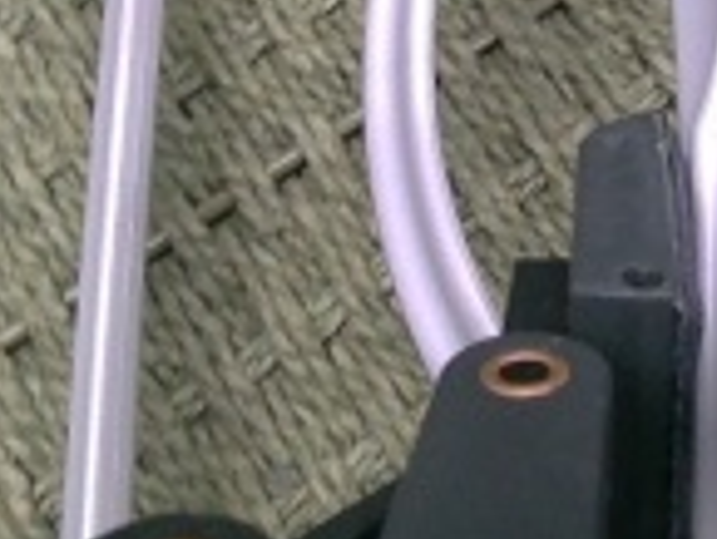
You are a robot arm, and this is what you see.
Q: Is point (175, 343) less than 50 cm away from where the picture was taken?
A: yes
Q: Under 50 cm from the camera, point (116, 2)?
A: yes
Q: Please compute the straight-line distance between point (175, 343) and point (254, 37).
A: 5.2 cm
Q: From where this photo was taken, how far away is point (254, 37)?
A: 18.6 cm
